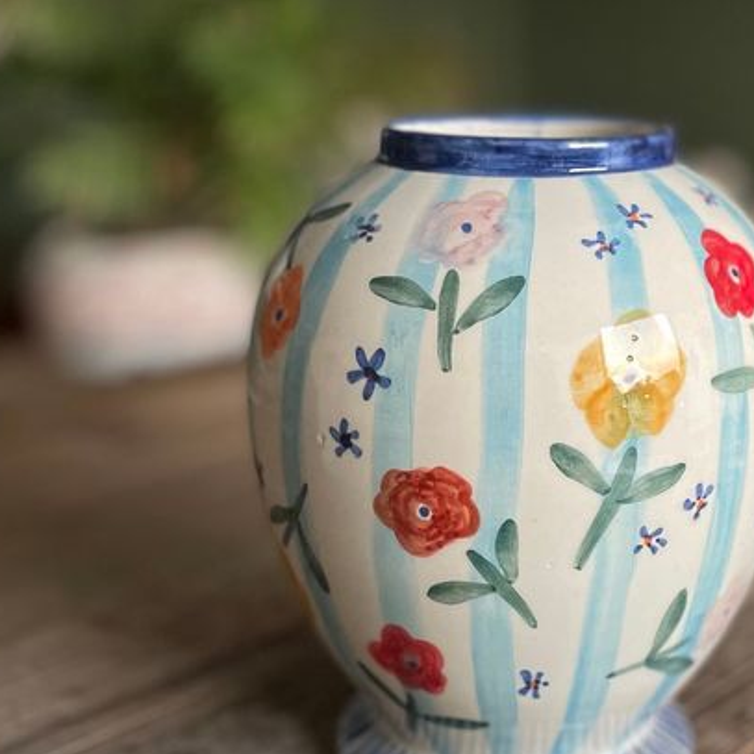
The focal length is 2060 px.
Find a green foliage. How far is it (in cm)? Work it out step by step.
Pixel: (201, 87)
Edges: (12, 95), (452, 73)
Size in the image = sqrt((452 - 12)^2 + (95 - 73)^2) = 441 px
Real size ≈ 40.8 cm
Depth = focal length * real size / size in the image = 2060 * 40.8 / 441 = 190.6 cm
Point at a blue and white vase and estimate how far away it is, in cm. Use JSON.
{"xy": [523, 458], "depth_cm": 68.8}
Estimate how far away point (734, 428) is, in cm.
70.7
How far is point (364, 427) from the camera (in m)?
0.695
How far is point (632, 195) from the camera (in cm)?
70.6
